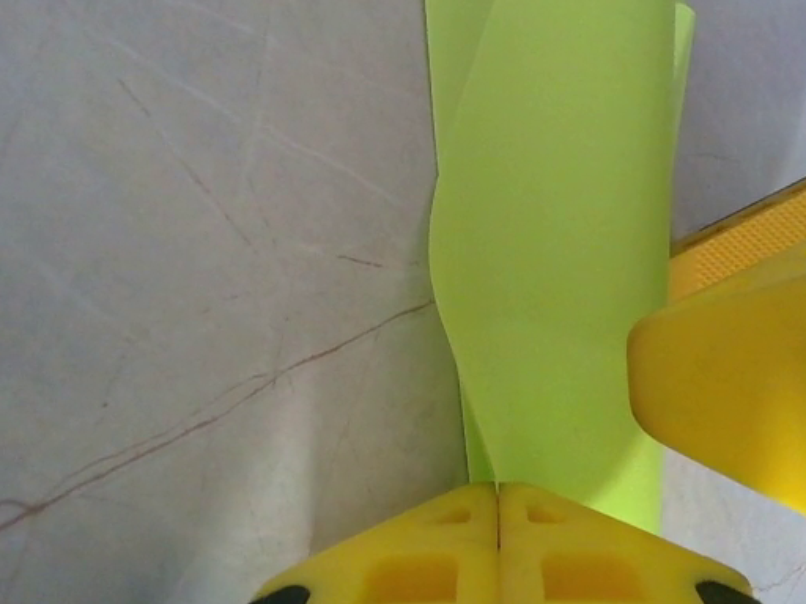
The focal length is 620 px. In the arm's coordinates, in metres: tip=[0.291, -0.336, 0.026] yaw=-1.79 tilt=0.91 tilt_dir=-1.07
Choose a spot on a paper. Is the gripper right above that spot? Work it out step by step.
Paper: at (550, 236)
Where the gripper would land: (472, 511)
Offset right in the image: about 0.011 m
Offset up in the image: about 0.044 m
Image right, in the arm's axes = (cos(yaw), sin(yaw)) = (cos(-1.79), sin(-1.79)) = (-0.217, -0.976)
Image up, in the arm's axes = (-sin(yaw), cos(yaw)) = (0.976, -0.217)
Move = offset right * image right + offset up * image up = 0.011 * (-0.217, -0.976) + 0.044 * (0.976, -0.217) = (0.041, -0.020) m
Goal = tip + move = (0.291, -0.336) + (0.041, -0.020) = (0.332, -0.356) m
Distance to move = sqrt(0.041^2 + (-0.020)^2) = 0.046 m
Lined up (within 0.02 m)? 0.046 >= 0.02, so no
